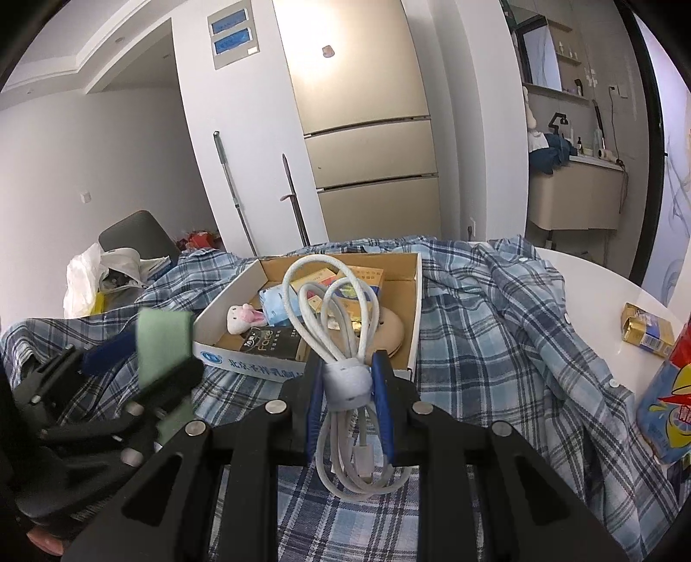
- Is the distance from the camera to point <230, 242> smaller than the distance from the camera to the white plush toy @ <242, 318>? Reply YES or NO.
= NO
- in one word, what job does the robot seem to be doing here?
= tidying
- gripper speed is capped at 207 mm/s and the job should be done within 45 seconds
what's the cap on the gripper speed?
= 207 mm/s
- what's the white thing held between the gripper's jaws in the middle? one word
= cable
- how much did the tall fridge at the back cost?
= can't tell from the photo
